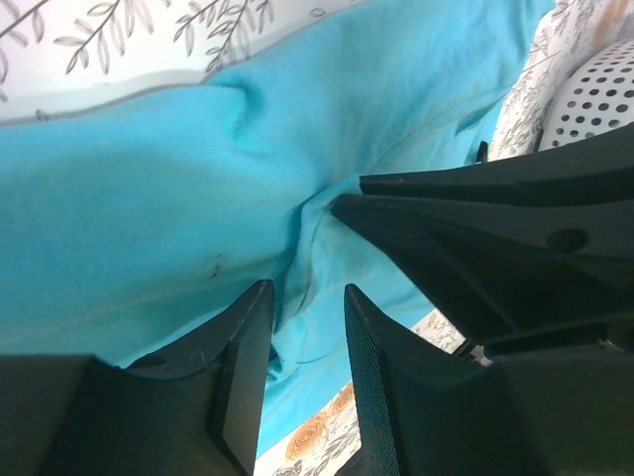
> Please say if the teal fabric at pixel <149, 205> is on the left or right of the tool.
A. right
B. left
B
